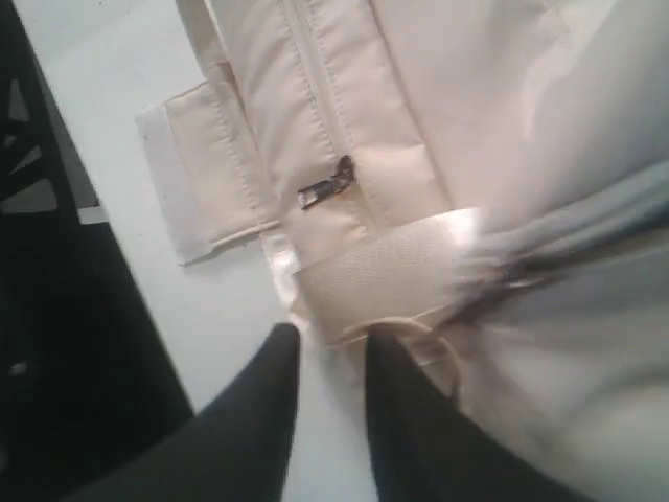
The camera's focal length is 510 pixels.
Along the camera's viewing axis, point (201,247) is 33.8 centimetres out.
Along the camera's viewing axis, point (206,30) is 35.0 centimetres out.
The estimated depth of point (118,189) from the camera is 35.9 centimetres.
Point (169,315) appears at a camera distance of 33.7 centimetres.
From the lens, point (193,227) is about 34.1 centimetres away.
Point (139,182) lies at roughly 35.6 centimetres from the camera.
